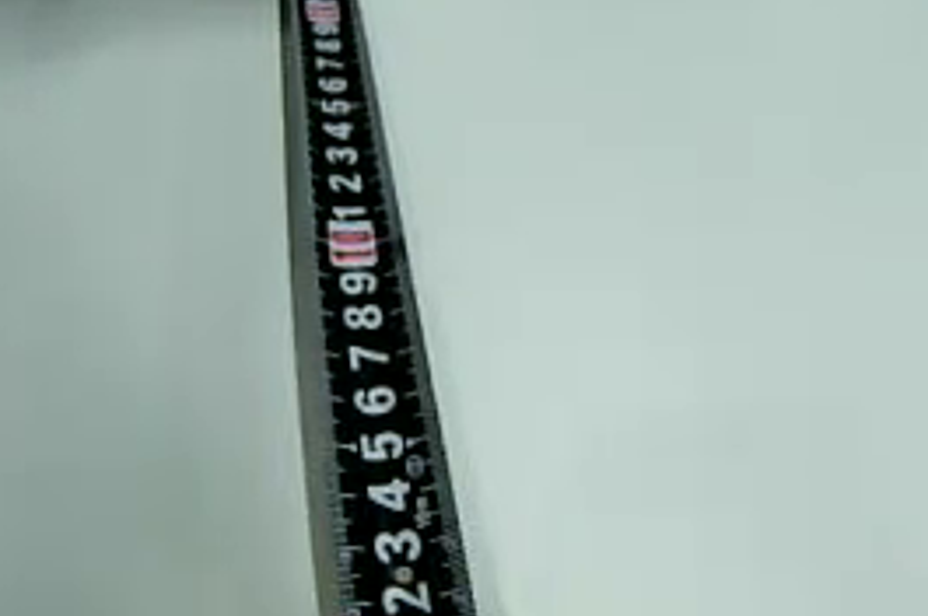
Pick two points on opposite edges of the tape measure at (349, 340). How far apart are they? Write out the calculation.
Actual size ~ 2.5 cm
Edge pixels: (304, 349), (417, 327)
Apparent size = sqrt((417 - 304)**2 + (349 - 327)**2) = 115 px
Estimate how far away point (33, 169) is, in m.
0.201
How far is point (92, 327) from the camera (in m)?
0.166
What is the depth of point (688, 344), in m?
0.163
